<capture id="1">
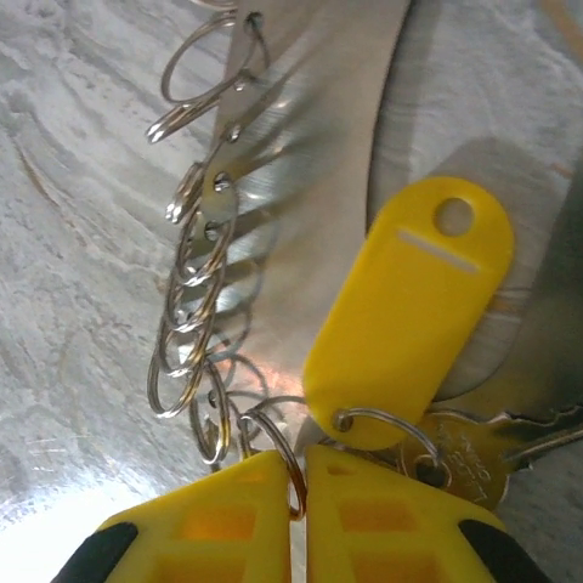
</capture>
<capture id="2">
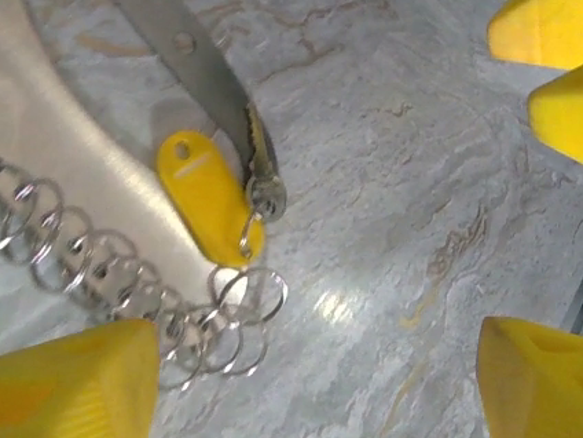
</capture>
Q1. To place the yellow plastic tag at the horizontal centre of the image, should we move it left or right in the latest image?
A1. right

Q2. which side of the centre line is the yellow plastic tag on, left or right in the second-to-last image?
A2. right

